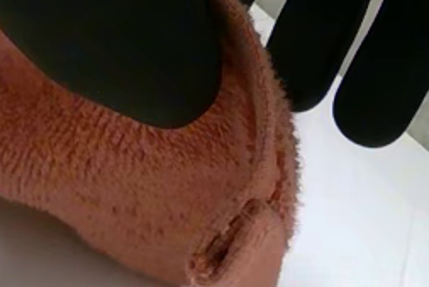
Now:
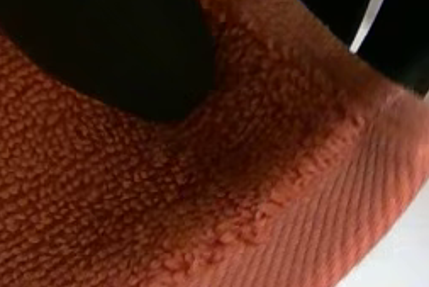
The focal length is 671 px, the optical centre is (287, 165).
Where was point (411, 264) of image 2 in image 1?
out of view
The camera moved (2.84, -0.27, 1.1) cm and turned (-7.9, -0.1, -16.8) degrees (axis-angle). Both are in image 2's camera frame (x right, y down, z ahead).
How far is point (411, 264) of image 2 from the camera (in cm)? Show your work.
Same point in image 1: out of view, so can't triangulate
Depth by eye: about 43.3 cm
